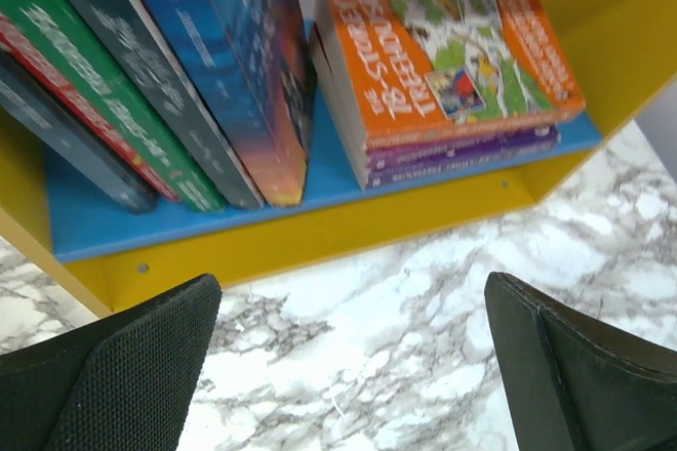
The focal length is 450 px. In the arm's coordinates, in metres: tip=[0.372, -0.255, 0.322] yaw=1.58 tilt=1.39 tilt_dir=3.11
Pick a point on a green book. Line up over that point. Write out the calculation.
Green book: at (77, 63)
Going straight down, the gripper lands at: (288, 404)
Error right in the picture ≈ -0.119 m
Error up in the picture ≈ 0.099 m
Picture right, in the arm's axes = (cos(yaw), sin(yaw)) = (cos(1.58), sin(1.58)) = (-0.009, 1.000)
Picture up, in the arm's axes = (-sin(yaw), cos(yaw)) = (-1.000, -0.009)
Move = error right × picture right + error up × picture up = -0.119 × (-0.009, 1.000) + 0.099 × (-1.000, -0.009) = (-0.098, -0.120) m
Goal = tip + move = (0.372, -0.255) + (-0.098, -0.120) = (0.274, -0.375) m
Distance to move = √((-0.098)² + (-0.120)²) = 0.155 m
Lined up before moving (within 0.02 m)? 0.155 ≥ 0.02, so no
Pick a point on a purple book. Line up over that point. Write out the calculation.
Purple book: at (504, 152)
Going straight down, the gripper lands at: (288, 404)
Error right in the picture ≈ 0.160 m
Error up in the picture ≈ 0.192 m
Picture right, in the arm's axes = (cos(yaw), sin(yaw)) = (cos(1.58), sin(1.58)) = (-0.009, 1.000)
Picture up, in the arm's axes = (-sin(yaw), cos(yaw)) = (-1.000, -0.009)
Move = error right × picture right + error up × picture up = 0.160 × (-0.009, 1.000) + 0.192 × (-1.000, -0.009) = (-0.193, 0.158) m
Goal = tip + move = (0.372, -0.255) + (-0.193, 0.158) = (0.179, -0.097) m
Distance to move = √((-0.193)² + 0.158²) = 0.249 m
Lined up before moving (within 0.02 m)? 0.249 ≥ 0.02, so no
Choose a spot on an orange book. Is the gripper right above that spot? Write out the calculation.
Orange book: at (440, 46)
Going straight down, the gripper lands at: (288, 404)
Error right in the picture ≈ 0.080 m
Error up in the picture ≈ 0.232 m
Picture right, in the arm's axes = (cos(yaw), sin(yaw)) = (cos(1.58), sin(1.58)) = (-0.009, 1.000)
Picture up, in the arm's axes = (-sin(yaw), cos(yaw)) = (-1.000, -0.009)
Move = error right × picture right + error up × picture up = 0.080 × (-0.009, 1.000) + 0.232 × (-1.000, -0.009) = (-0.233, 0.078) m
Goal = tip + move = (0.372, -0.255) + (-0.233, 0.078) = (0.139, -0.177) m
Distance to move = √((-0.233)² + 0.078²) = 0.246 m
Lined up (within 0.02 m)? 0.246 ≥ 0.02, so no
